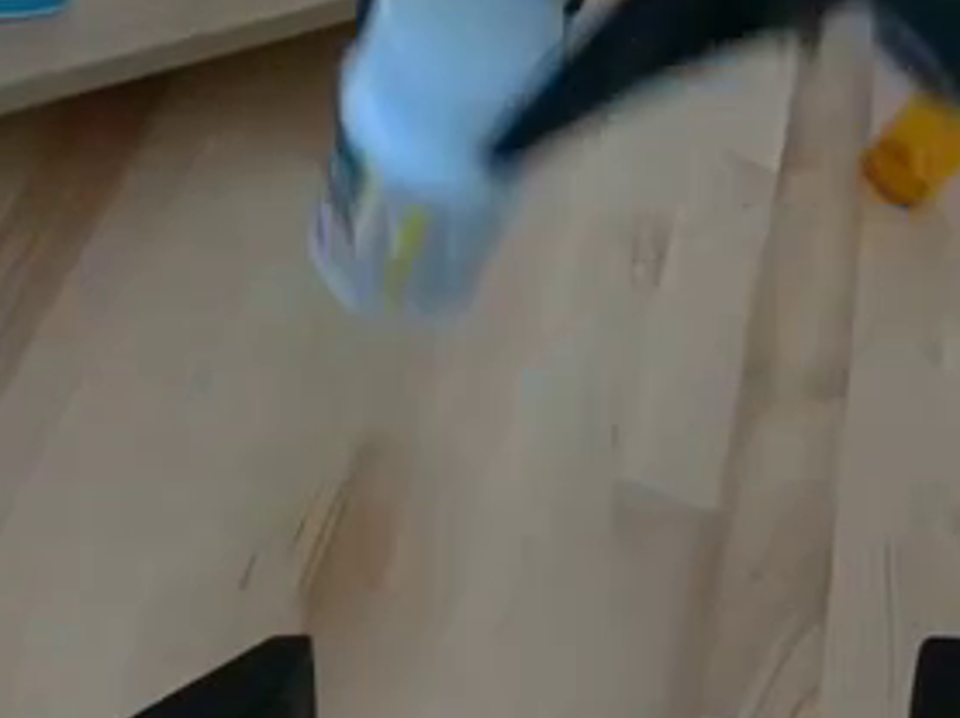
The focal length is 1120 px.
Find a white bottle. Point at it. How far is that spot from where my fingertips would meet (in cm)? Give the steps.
Where the fingertips would meet: at (632, 698), depth ≈ 11.0 cm
White bottle: at (457, 46), depth ≈ 24.4 cm
Forward = object depth − fingertip depth = 24.4 − 11.0 = 13.4 cm
Right of the fingertips ≈ -2.6 cm
Down from the fingertips ≈ -11.9 cm
Total distance = √(forward² + right² + down²) = √(13.4² + (-2.6)² + (-11.9)²) = 18.1 cm
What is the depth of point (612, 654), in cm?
38.5
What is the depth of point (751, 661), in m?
0.403
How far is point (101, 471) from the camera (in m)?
0.348
